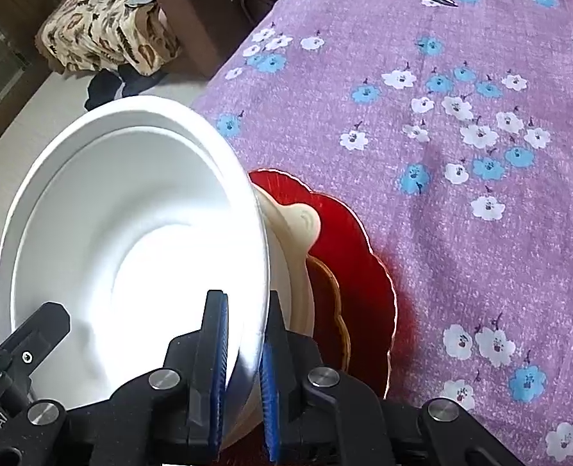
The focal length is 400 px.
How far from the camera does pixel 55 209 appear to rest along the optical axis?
17.2 cm

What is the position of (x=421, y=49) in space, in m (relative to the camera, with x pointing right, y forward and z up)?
(0.121, 0.302, 0.154)

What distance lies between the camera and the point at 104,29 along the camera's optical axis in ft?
5.061

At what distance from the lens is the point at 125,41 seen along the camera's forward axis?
4.948 ft

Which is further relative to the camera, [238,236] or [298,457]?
[238,236]

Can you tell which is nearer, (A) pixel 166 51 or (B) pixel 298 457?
(B) pixel 298 457

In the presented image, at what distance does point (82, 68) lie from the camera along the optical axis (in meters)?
2.021

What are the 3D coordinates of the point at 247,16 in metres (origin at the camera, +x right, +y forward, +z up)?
(-0.132, 1.354, 0.830)

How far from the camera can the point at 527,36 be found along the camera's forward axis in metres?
0.270

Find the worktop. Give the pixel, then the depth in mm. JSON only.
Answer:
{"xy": [516, 156], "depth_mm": 234}

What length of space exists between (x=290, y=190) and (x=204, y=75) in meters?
1.542

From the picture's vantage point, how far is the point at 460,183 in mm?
241

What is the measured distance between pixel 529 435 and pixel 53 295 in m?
0.260

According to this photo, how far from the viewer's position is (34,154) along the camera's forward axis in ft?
6.381

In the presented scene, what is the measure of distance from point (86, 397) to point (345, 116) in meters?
0.258

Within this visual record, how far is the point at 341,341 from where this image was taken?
7.69 inches

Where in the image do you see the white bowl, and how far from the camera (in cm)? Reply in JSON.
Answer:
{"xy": [131, 246], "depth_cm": 19.0}

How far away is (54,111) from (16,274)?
2.472 meters

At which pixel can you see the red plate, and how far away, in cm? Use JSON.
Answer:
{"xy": [362, 272], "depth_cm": 19.8}

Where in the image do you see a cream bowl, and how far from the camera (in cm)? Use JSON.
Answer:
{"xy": [294, 246], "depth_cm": 15.3}
